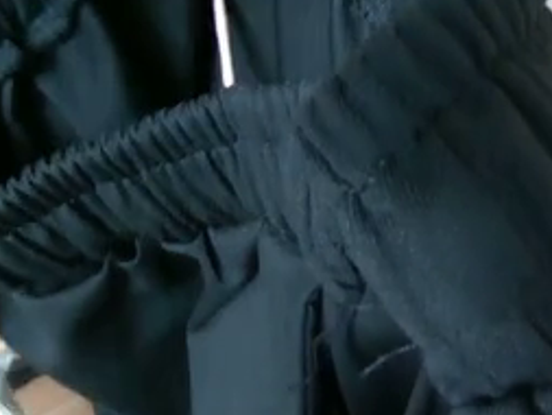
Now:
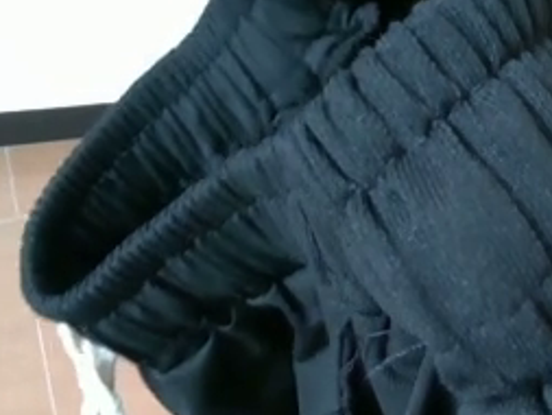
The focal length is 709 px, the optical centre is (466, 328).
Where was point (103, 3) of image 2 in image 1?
out of view
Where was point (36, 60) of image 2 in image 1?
out of view
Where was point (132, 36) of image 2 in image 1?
out of view
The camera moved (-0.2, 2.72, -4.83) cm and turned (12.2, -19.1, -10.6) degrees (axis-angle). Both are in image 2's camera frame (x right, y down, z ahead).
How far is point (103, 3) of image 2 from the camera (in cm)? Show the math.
Match in image 1: out of view, so can't triangulate
Depth by eye ≈ 154.0 cm
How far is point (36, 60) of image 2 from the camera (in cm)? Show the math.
Match in image 1: out of view, so can't triangulate
Depth by eye ≈ 156.2 cm
